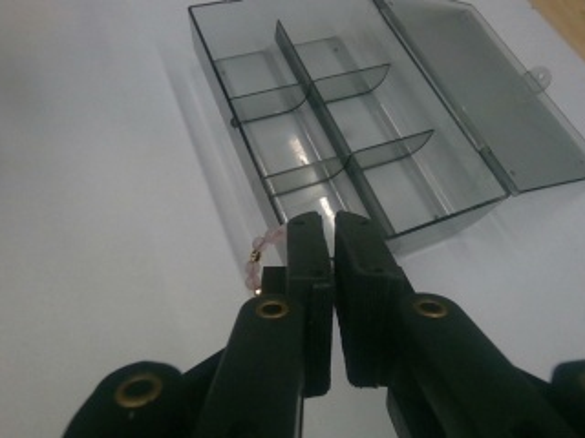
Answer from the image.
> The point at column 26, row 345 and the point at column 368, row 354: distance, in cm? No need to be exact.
19 centimetres
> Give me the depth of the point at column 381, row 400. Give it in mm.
201 millimetres
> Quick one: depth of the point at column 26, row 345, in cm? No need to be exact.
19 centimetres
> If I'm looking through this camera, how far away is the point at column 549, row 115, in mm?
306 millimetres
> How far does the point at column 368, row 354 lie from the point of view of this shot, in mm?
74 millimetres
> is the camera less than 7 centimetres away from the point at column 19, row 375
no
